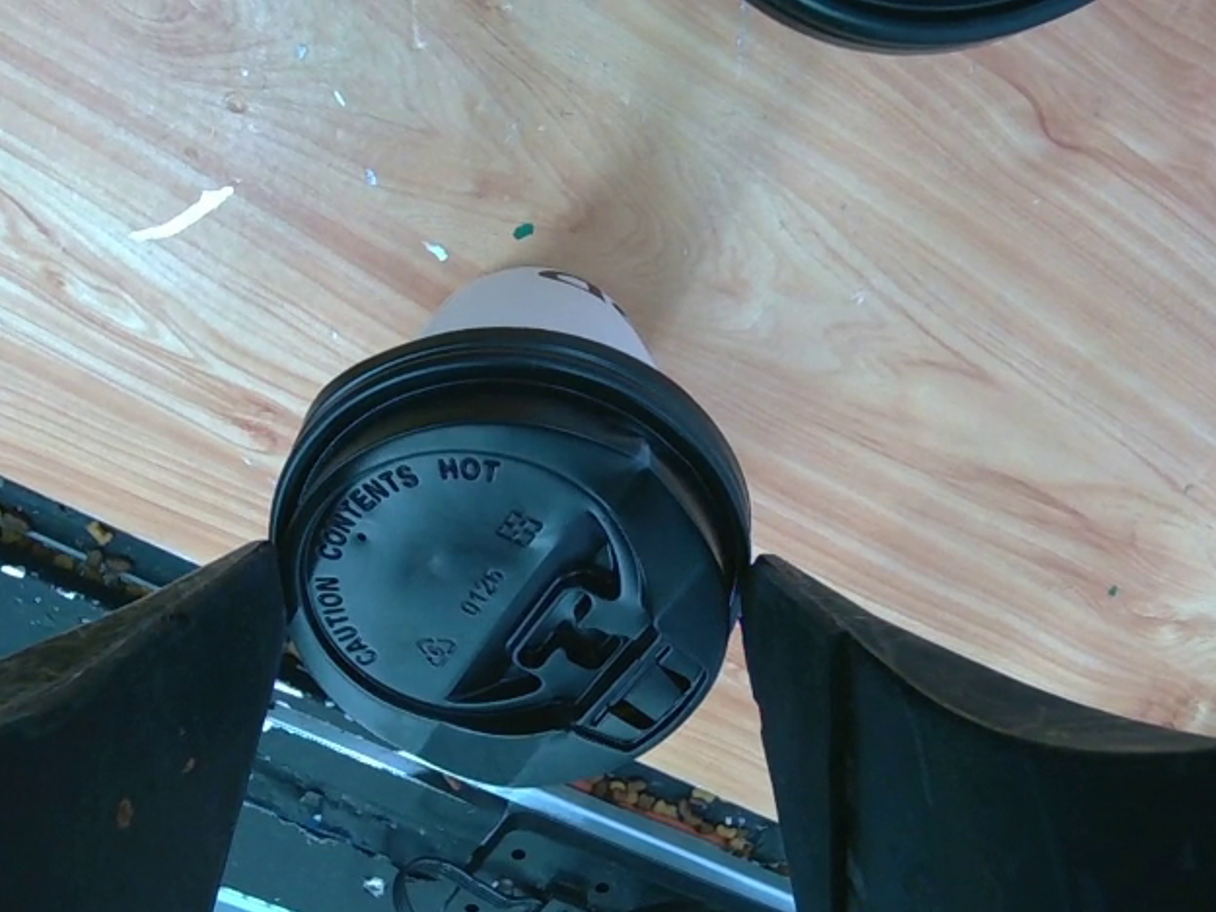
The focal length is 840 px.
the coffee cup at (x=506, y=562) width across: 3.3 in
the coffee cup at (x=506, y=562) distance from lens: 5.4 in
